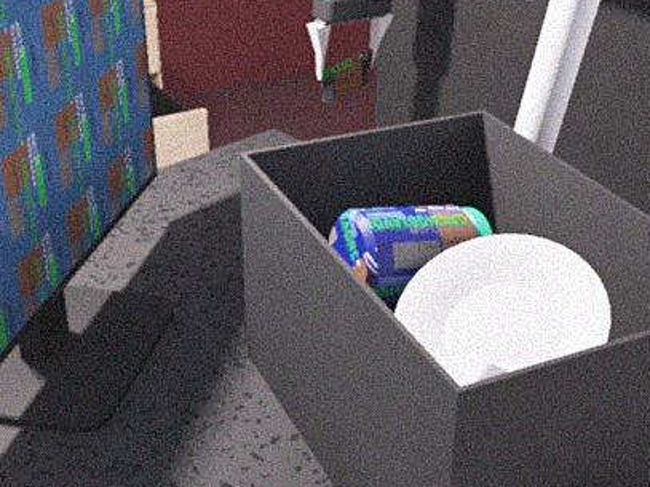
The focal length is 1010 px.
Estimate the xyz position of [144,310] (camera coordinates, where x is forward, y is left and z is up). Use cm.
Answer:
(106.6, 18.9, -7.0)

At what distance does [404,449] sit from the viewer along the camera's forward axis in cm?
69.9

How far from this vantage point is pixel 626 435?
70.1 centimetres

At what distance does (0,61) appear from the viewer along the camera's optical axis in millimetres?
819

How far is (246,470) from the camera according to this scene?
86.9 centimetres

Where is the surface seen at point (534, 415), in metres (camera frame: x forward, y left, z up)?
(0.648, -0.135, -0.111)

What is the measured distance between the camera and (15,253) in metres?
0.88

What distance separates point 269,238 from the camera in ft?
2.88

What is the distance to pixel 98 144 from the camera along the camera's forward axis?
102.6 centimetres

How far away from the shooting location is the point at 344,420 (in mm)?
798

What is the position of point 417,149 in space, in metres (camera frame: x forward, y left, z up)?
(0.983, -0.091, 0.092)

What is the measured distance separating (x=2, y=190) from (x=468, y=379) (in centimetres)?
41.3

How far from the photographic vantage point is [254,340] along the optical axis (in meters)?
0.98
